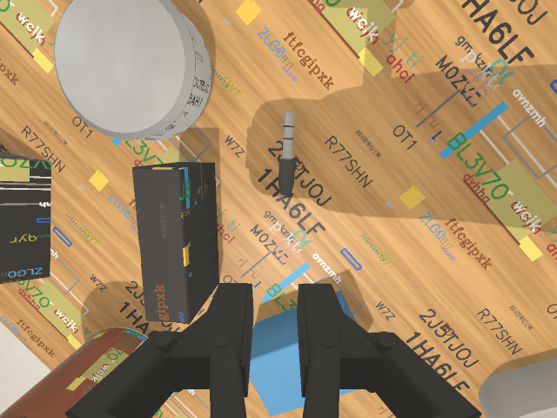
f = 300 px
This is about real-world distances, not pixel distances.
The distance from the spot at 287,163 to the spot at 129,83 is 10.0 cm.
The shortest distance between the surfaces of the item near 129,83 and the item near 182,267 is 1.6 cm.
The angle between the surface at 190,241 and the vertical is 0°.
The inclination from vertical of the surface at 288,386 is 90°.
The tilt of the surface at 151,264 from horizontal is 0°.
